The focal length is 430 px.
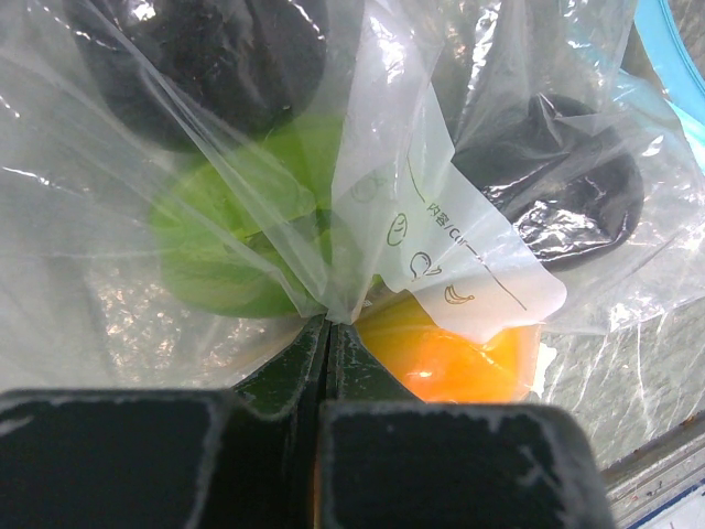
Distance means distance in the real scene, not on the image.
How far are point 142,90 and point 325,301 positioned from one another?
8.8cm

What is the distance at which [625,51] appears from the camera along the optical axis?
19.0cm

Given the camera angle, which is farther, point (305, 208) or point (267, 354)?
point (267, 354)

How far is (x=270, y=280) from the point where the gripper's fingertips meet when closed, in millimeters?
36

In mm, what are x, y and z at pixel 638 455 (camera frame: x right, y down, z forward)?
(222, 145, 329)

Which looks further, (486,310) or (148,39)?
(486,310)

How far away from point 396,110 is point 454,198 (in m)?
0.037

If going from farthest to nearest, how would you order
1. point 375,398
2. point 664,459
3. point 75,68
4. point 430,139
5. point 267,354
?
point 664,459 > point 267,354 > point 430,139 > point 75,68 > point 375,398

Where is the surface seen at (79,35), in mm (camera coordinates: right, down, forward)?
(-78, -67, 123)

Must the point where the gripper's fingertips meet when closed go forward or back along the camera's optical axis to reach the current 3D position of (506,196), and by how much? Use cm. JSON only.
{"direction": "forward", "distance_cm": 3.0}

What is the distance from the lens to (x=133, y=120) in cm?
13.4

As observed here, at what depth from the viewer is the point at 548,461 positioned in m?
0.031

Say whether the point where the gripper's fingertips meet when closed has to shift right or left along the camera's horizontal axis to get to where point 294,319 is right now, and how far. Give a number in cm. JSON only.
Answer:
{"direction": "left", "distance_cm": 2.4}

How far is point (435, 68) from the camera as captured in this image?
0.533 feet

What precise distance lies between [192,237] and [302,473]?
0.349ft

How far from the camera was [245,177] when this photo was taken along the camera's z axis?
0.480ft

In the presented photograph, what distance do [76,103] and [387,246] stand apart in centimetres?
10.5

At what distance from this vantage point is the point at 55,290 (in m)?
0.143

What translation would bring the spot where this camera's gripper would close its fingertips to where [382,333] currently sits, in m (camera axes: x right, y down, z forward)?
(0.011, 0.006, 0.013)

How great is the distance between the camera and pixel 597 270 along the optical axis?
0.762 feet

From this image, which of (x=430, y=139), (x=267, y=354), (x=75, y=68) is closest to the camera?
(x=75, y=68)

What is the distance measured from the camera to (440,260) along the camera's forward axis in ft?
0.495

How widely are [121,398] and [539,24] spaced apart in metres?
0.198

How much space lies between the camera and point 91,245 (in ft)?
0.466

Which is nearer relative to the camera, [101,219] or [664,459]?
[101,219]

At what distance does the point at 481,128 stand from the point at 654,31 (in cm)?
9.7

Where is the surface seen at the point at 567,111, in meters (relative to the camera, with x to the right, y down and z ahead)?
(0.096, -0.069, 0.189)
